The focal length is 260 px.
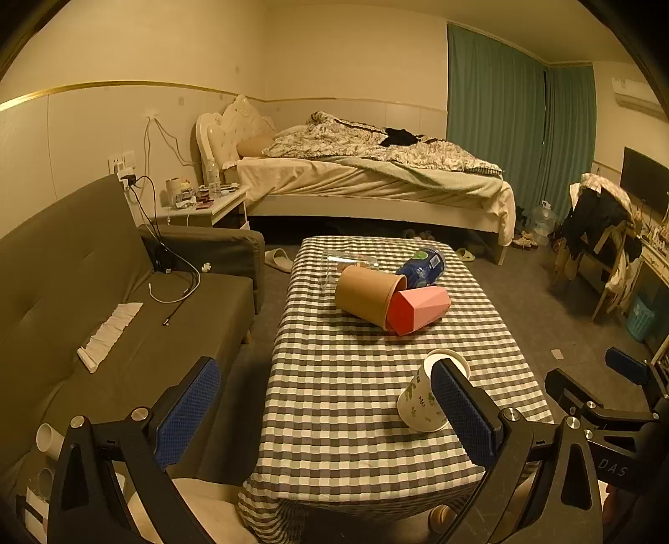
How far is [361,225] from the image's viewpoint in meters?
1.798

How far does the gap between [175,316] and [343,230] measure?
137.6 centimetres

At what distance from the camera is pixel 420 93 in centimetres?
215.7

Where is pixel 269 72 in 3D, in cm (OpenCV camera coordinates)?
(-63.6, -242.6, 211.7)

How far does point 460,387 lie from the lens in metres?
0.083

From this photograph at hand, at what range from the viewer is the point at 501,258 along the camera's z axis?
1.568 meters

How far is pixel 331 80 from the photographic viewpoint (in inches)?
85.70

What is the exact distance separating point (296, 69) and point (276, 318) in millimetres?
2743

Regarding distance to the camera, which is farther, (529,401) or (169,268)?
(169,268)

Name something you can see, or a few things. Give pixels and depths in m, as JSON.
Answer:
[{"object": "tabletop", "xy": [356, 419], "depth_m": 0.264}]

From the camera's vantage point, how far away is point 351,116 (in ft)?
7.888

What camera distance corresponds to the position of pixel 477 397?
7.4 cm

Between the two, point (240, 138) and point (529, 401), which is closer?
point (529, 401)

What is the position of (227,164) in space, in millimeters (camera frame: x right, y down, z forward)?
(-620, -772, 1424)

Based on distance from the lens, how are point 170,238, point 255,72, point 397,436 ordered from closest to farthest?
point 397,436
point 170,238
point 255,72

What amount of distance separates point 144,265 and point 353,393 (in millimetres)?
960

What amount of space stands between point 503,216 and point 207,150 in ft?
6.381

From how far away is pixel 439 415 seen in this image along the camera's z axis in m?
0.225
